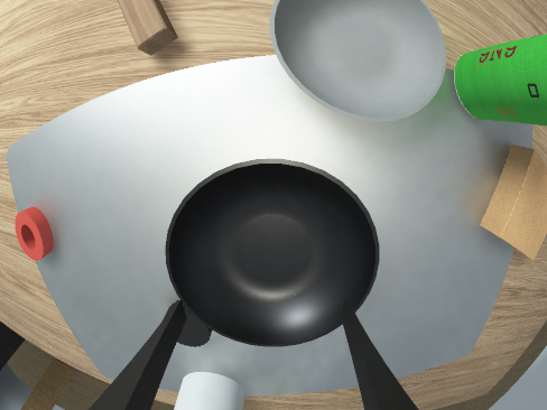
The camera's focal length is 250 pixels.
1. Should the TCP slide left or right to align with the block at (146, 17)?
Left.
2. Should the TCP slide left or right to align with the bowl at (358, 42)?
Right.
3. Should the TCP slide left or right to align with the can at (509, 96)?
Right.
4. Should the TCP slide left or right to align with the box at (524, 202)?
Right.
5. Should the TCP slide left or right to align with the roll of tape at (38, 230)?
Left.
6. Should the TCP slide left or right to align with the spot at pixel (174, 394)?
Left.
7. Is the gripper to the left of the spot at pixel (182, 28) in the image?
No
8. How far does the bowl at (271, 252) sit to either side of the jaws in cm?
About 0.5 centimetres right.
